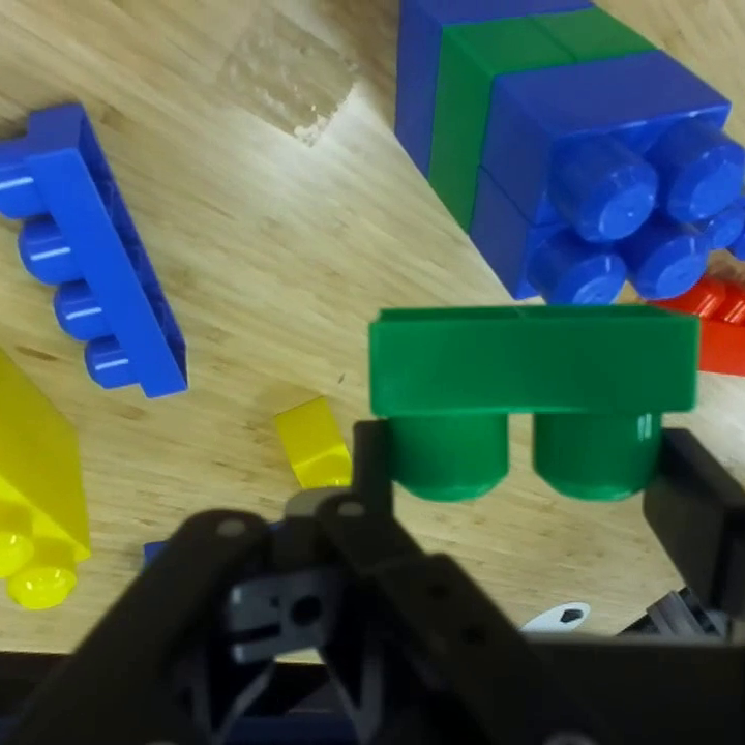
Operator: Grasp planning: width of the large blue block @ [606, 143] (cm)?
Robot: 7.1 cm
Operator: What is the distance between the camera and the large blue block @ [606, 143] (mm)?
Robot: 215 mm
